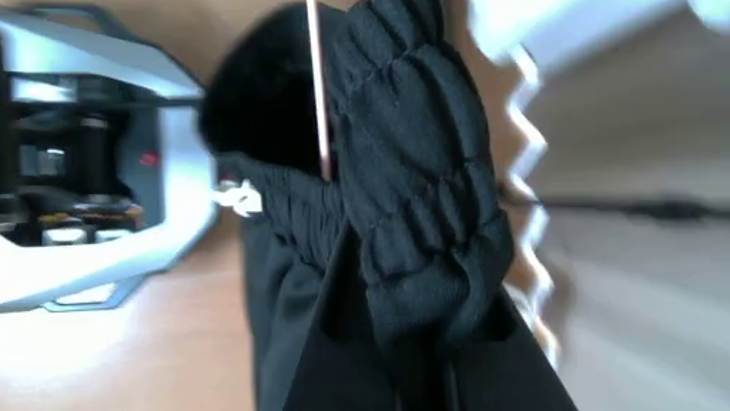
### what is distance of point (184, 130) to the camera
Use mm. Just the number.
907

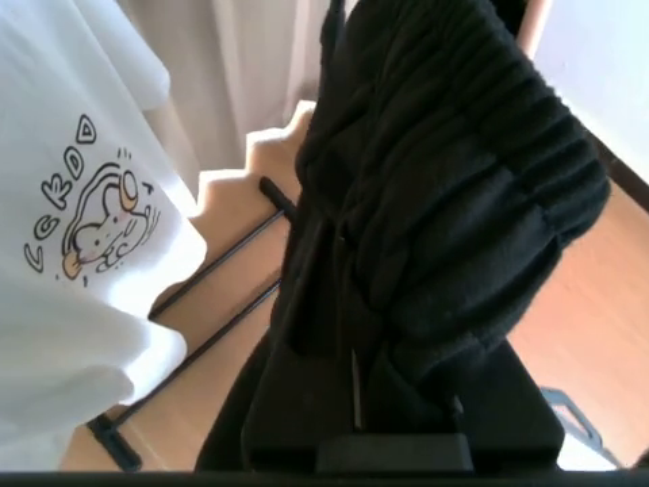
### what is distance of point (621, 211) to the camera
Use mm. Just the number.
1491

